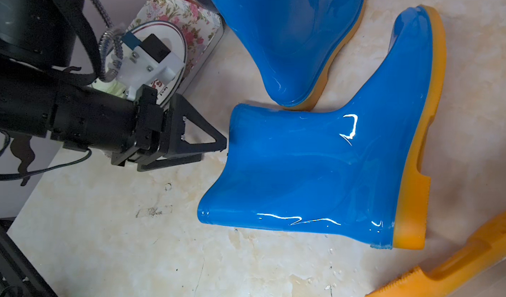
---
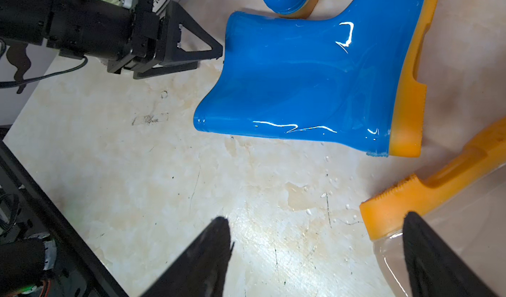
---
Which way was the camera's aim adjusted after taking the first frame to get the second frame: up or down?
down

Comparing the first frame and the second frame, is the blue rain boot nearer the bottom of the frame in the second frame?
no

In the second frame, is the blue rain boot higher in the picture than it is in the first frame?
yes

